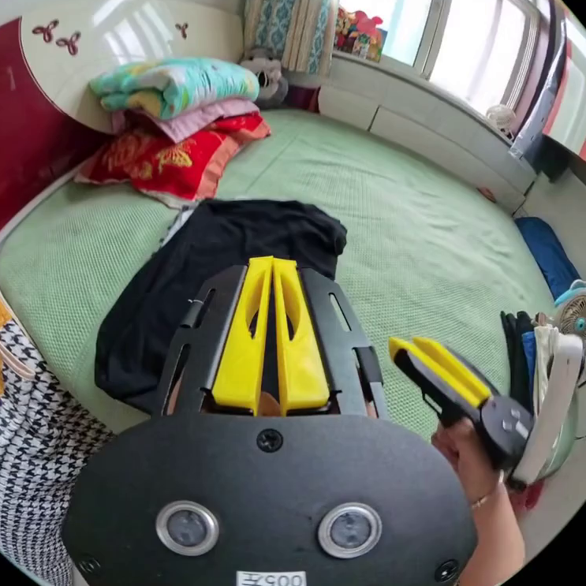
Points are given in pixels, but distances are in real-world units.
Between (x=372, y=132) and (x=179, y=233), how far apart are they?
1491 mm

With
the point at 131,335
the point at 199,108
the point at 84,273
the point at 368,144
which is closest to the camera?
the point at 131,335

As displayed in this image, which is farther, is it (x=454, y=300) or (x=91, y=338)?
(x=454, y=300)

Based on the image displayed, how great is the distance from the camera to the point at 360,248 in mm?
501

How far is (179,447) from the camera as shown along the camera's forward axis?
45 millimetres

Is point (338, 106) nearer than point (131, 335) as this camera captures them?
No

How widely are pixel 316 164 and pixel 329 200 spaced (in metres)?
0.241

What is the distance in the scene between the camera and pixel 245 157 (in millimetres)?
660

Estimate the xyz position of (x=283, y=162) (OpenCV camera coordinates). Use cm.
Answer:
(-2.7, -45.4, 68.5)

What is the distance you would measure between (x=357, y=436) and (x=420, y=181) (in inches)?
47.56

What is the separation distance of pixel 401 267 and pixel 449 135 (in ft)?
4.519

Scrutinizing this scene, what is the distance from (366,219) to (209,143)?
504 millimetres

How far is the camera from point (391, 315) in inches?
16.47

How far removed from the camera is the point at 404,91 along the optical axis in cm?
92.4

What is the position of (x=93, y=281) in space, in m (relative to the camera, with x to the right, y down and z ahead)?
(-0.371, -0.011, 0.308)

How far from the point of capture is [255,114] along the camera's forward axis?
2.374ft

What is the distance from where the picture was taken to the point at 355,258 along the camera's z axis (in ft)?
1.572

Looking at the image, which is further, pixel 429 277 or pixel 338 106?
pixel 338 106

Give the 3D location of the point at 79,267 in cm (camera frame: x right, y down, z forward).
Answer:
(-42.5, -3.9, 31.0)

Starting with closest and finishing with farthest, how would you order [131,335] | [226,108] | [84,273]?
1. [131,335]
2. [84,273]
3. [226,108]

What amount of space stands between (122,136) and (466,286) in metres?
1.135

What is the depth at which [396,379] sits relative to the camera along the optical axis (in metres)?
0.356

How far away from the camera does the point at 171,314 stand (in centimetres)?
28.3
